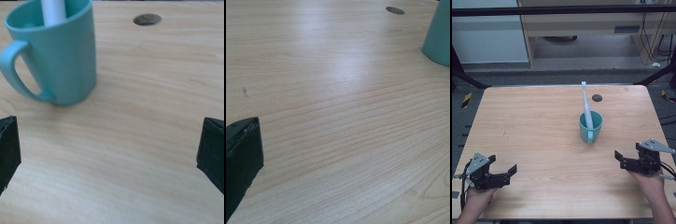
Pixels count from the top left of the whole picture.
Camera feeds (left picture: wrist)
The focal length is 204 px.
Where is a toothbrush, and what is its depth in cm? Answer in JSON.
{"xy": [53, 10], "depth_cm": 21.4}
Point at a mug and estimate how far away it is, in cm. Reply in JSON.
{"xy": [58, 55], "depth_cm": 19.1}
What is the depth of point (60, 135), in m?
0.22
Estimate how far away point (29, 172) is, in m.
0.19
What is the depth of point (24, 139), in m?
0.22
